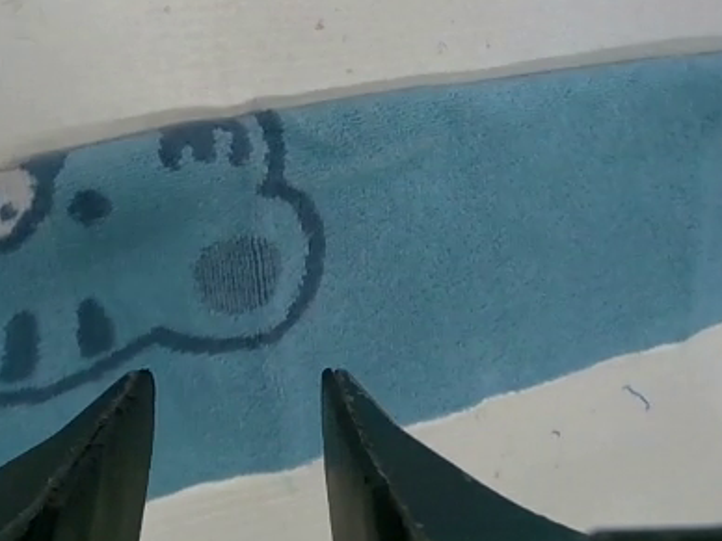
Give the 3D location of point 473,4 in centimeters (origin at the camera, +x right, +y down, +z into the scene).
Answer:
(3.4, -8.1, 22.4)

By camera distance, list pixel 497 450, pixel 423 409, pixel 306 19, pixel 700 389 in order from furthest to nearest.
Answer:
1. pixel 700 389
2. pixel 497 450
3. pixel 423 409
4. pixel 306 19

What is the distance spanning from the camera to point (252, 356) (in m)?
0.232

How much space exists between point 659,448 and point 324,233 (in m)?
0.222

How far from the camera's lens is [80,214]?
183 mm

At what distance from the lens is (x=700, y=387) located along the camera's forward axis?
1.158ft

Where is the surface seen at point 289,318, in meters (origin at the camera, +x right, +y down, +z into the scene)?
(-0.023, 0.015, 0.233)

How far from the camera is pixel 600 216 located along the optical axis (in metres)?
0.280

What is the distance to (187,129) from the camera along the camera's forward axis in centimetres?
19.3

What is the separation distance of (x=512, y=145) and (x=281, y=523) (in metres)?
0.157

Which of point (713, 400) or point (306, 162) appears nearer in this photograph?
point (306, 162)

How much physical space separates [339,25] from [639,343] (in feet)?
0.634

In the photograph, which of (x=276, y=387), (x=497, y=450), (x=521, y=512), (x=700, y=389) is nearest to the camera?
(x=521, y=512)

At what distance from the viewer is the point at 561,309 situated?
0.290 m

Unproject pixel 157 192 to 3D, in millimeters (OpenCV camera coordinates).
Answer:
(-55, -21, 190)

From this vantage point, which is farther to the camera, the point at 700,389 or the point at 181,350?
the point at 700,389

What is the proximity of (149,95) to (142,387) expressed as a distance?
92 mm

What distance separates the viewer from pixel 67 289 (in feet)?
0.618

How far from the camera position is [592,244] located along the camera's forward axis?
0.285 metres

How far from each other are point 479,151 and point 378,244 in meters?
0.045

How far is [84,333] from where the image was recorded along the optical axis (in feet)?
0.647

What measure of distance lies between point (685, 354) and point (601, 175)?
4.42 inches

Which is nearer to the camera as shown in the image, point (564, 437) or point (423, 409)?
point (423, 409)
